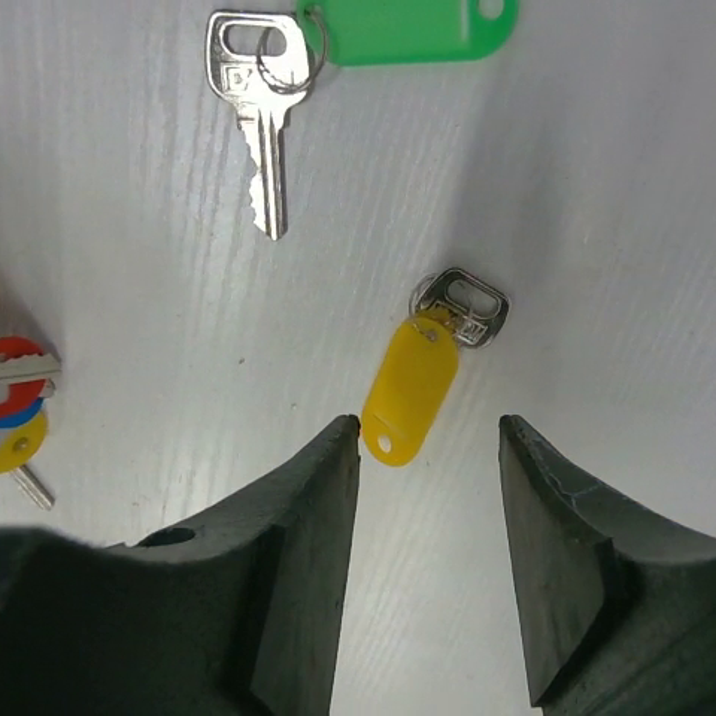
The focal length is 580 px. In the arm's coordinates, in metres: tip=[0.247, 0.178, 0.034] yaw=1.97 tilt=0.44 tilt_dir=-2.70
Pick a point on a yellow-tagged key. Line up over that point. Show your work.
Yellow-tagged key: at (418, 369)
Going straight down, the gripper lands at: (431, 397)
Gap right in the picture ≈ -0.004 m
Gap up in the picture ≈ 0.008 m
Picture right, in the arm's axes = (cos(yaw), sin(yaw)) = (cos(1.97), sin(1.97)) = (-0.389, 0.921)
Picture up, in the arm's axes = (-sin(yaw), cos(yaw)) = (-0.921, -0.389)
Move = gap right × picture right + gap up × picture up = -0.004 × (-0.389, 0.921) + 0.008 × (-0.921, -0.389) = (-0.006, -0.007) m
Target = tip + move = (0.247, 0.178) + (-0.006, -0.007) = (0.241, 0.171) m
Length of the move = √((-0.006)² + (-0.007)²) = 0.009 m
Lined up to begin with (within 0.02 m)? 0.009 < 0.02, so yes
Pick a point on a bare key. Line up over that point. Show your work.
Bare key: at (263, 90)
Going straight down, the gripper lands at: (431, 397)
Gap right in the picture ≈ -0.041 m
Gap up in the picture ≈ 0.078 m
Picture right, in the arm's axes = (cos(yaw), sin(yaw)) = (cos(1.97), sin(1.97)) = (-0.389, 0.921)
Picture up, in the arm's axes = (-sin(yaw), cos(yaw)) = (-0.921, -0.389)
Move = gap right × picture right + gap up × picture up = -0.041 × (-0.389, 0.921) + 0.078 × (-0.921, -0.389) = (-0.056, -0.068) m
Target = tip + move = (0.247, 0.178) + (-0.056, -0.068) = (0.191, 0.110) m
Length of the move = √((-0.056)² + (-0.068)²) = 0.088 m
Lined up to begin with (within 0.02 m)? 0.088 ≥ 0.02, so no
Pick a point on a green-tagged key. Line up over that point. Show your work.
Green-tagged key: at (369, 30)
Going straight down, the gripper lands at: (431, 397)
Gap right in the picture ≈ -0.014 m
Gap up in the picture ≈ 0.091 m
Picture right, in the arm's axes = (cos(yaw), sin(yaw)) = (cos(1.97), sin(1.97)) = (-0.389, 0.921)
Picture up, in the arm's axes = (-sin(yaw), cos(yaw)) = (-0.921, -0.389)
Move = gap right × picture right + gap up × picture up = -0.014 × (-0.389, 0.921) + 0.091 × (-0.921, -0.389) = (-0.078, -0.048) m
Target = tip + move = (0.247, 0.178) + (-0.078, -0.048) = (0.169, 0.130) m
Length of the move = √((-0.078)² + (-0.048)²) = 0.092 m
Lined up to begin with (within 0.02 m)? 0.092 ≥ 0.02, so no
